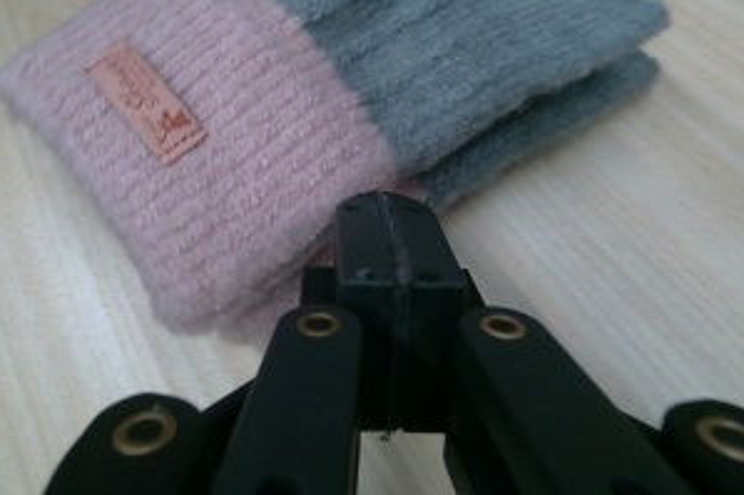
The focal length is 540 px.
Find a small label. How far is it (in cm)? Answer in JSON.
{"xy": [140, 95], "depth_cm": 11.1}
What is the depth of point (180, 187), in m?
0.106
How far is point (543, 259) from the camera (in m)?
0.120
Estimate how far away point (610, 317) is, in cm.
11.4
